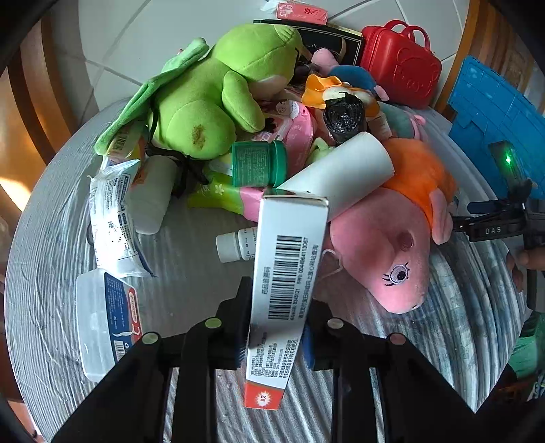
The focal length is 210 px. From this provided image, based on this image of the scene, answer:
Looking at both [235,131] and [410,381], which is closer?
[410,381]

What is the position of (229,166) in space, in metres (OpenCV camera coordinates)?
(-0.042, -0.064, 0.197)

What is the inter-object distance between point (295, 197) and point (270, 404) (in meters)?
0.124

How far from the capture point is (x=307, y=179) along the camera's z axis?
146 mm

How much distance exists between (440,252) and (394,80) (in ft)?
1.600

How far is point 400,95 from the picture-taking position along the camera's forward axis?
0.435 meters

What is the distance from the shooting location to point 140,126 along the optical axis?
0.175 metres

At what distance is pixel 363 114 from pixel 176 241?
0.205 meters

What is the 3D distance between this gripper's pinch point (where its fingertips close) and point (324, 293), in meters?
0.069

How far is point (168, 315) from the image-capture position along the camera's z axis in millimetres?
154

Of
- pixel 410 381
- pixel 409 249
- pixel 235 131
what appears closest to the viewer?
pixel 410 381

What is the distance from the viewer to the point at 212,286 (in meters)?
0.173

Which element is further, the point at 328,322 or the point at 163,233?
the point at 163,233

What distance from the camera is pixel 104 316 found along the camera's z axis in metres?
0.098

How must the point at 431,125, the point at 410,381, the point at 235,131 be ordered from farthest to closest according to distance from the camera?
the point at 431,125 → the point at 235,131 → the point at 410,381

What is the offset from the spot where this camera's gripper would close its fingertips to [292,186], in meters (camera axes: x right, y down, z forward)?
(0.015, -0.067, 0.019)

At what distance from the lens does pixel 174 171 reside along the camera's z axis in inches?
8.05

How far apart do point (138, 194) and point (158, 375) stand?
16.3 cm

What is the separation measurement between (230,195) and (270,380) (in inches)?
6.08

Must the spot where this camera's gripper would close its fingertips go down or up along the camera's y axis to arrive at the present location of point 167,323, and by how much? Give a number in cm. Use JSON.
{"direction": "down", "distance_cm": 4.4}

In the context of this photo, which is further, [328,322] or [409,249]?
[409,249]

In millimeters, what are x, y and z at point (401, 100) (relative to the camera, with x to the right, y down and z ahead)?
(392, -396, 452)

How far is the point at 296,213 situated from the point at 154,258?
0.561 feet

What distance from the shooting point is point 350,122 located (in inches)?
5.58

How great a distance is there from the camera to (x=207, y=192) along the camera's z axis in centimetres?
19.8

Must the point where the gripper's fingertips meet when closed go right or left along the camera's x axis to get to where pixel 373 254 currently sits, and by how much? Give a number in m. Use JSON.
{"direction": "right", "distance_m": 0.077}

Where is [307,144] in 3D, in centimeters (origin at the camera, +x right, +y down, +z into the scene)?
(3.5, -8.5, 19.2)
